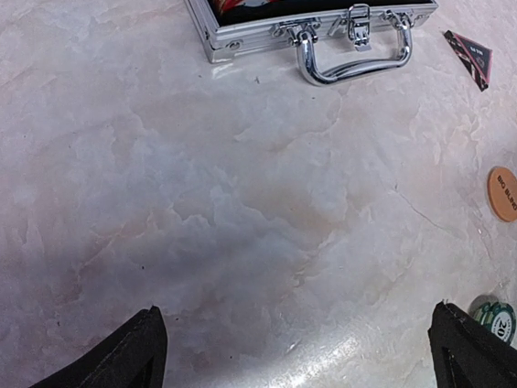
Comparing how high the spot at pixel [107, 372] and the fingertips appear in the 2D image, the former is lower.
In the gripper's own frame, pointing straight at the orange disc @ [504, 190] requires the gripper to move down.
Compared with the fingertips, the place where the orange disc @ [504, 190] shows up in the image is higher.
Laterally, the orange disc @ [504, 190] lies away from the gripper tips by 0.18 meters right.
